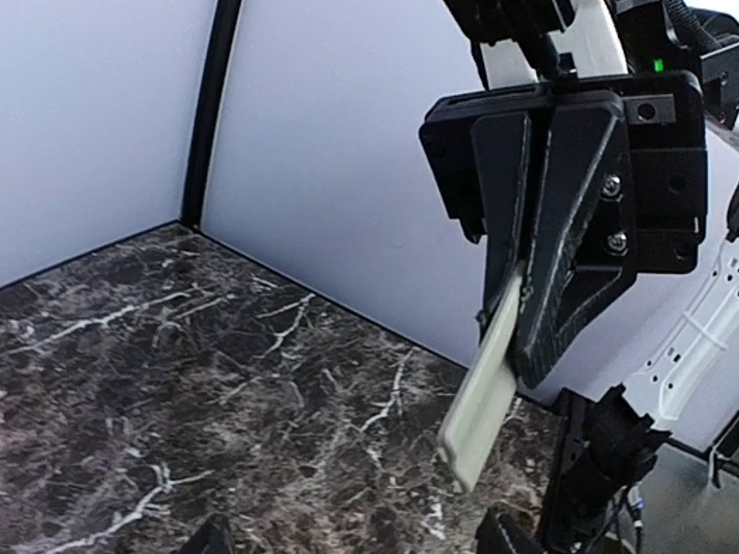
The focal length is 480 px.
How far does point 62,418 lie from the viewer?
0.394m

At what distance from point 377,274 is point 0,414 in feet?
1.859

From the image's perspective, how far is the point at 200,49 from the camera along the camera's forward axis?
2.356 feet

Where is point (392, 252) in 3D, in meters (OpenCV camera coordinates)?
(0.035, -0.038, 0.743)

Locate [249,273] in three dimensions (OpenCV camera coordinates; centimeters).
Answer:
(-18.5, -0.6, 73.2)

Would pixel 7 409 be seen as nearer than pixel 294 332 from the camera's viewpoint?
Yes

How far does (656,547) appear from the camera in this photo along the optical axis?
43.9 cm

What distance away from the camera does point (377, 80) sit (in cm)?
66.1

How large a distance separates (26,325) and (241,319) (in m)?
0.284

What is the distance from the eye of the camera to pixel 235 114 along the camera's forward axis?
2.563 feet

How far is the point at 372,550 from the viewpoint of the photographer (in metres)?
0.384

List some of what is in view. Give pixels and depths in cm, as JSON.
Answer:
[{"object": "cover plate", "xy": [483, 405], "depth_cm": 10.0}]

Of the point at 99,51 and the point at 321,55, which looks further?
the point at 321,55

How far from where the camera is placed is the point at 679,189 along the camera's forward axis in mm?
137

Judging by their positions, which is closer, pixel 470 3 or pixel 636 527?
pixel 470 3

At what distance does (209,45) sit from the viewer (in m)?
0.729

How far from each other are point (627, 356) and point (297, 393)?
0.480 metres

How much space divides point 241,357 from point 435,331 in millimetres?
323
